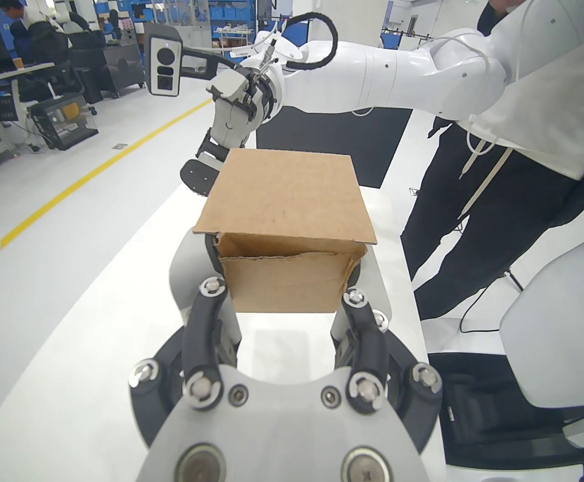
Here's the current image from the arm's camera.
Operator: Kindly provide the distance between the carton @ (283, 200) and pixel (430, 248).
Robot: 973mm
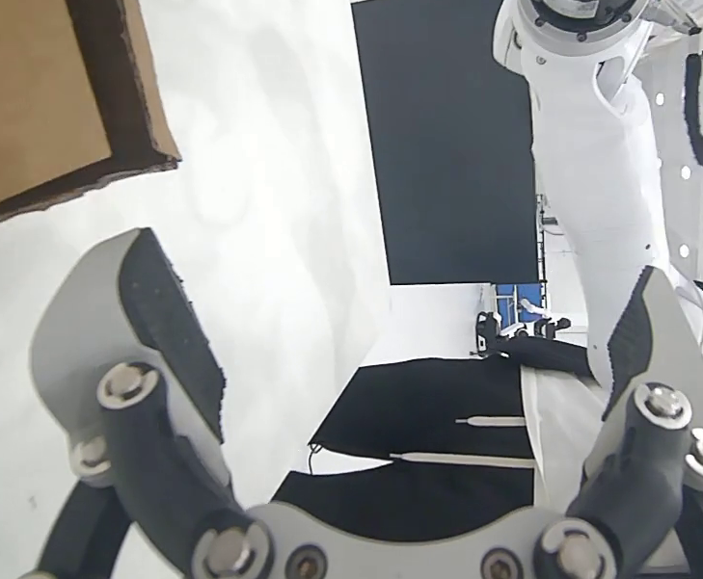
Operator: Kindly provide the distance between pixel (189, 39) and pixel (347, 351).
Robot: 342mm
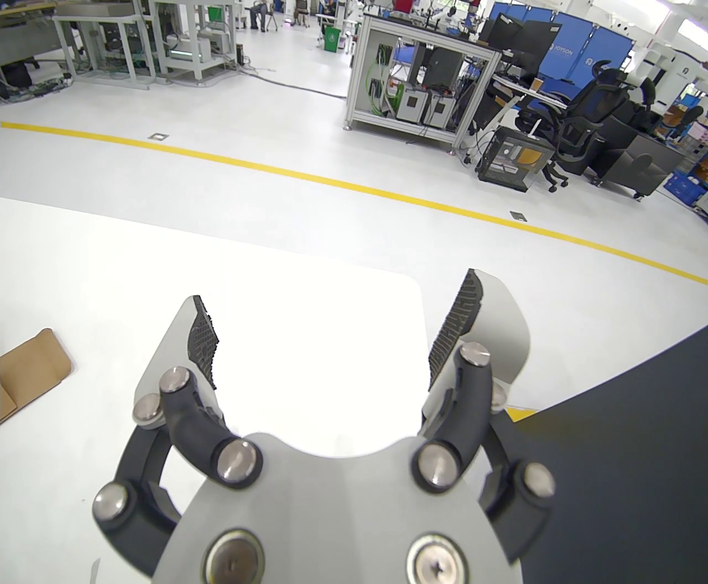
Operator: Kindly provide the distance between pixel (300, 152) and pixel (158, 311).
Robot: 2117mm
